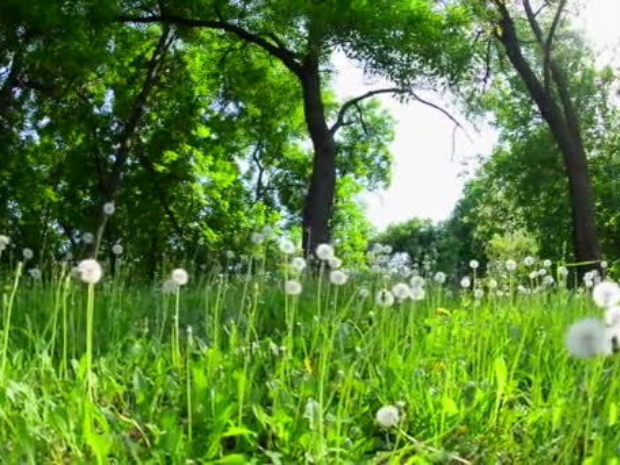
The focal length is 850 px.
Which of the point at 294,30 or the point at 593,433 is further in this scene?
the point at 294,30

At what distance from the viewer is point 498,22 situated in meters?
13.9

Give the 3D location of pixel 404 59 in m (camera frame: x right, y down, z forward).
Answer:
(1.26, -2.31, 11.36)

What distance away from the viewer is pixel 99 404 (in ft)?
8.90

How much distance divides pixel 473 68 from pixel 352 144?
1489 centimetres

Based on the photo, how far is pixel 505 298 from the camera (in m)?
5.24

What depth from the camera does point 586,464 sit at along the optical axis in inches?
78.6

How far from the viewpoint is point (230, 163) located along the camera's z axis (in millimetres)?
23839

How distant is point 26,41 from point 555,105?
324 inches

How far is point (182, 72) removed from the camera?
621 inches

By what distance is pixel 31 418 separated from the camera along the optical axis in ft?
7.40

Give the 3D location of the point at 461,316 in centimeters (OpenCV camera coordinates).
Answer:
(77, 42, 428)

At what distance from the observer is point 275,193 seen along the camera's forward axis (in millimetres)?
28122

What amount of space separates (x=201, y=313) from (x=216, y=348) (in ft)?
7.27

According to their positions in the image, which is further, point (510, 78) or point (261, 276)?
point (510, 78)

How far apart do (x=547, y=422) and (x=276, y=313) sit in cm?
246

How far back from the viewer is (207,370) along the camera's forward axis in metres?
2.84

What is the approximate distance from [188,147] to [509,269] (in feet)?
47.3

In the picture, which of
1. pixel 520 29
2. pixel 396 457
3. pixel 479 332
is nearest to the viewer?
pixel 396 457

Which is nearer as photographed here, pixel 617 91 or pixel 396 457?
pixel 396 457

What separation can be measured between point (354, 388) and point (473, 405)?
0.41m

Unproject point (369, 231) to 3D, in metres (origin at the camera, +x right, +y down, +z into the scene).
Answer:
(2.49, -0.03, 35.88)

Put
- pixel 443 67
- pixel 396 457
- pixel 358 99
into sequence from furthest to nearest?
pixel 358 99 → pixel 443 67 → pixel 396 457
